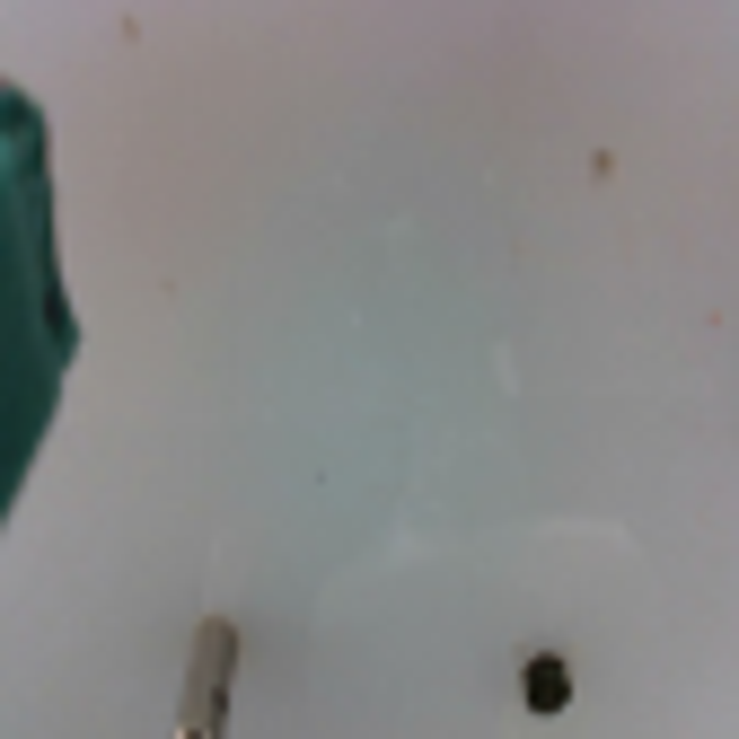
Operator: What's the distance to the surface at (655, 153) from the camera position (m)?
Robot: Roughly 0.232 m from the viewpoint.
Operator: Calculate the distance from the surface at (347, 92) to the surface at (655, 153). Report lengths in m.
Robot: Roughly 0.120 m.
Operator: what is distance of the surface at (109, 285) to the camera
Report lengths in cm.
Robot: It's roughly 24.9 cm from the lens.
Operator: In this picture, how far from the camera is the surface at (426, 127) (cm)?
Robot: The depth is 23.7 cm.
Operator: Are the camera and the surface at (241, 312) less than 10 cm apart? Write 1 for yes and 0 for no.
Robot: 0
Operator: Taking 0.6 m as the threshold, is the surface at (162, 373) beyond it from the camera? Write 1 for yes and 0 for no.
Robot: 0
